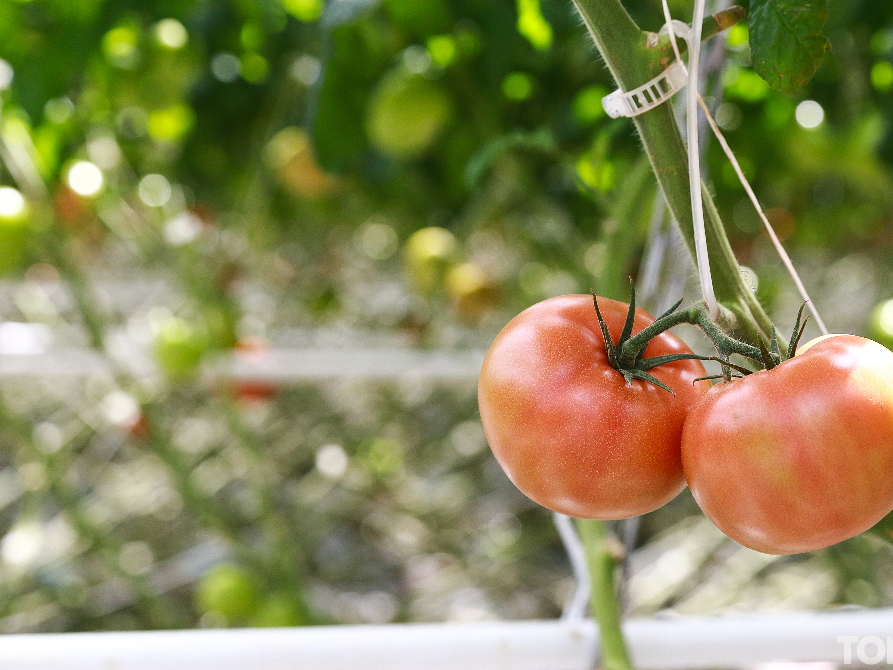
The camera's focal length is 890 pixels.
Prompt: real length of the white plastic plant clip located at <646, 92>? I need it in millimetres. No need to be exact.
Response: 29 millimetres

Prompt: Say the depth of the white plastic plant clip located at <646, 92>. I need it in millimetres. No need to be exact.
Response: 298 millimetres

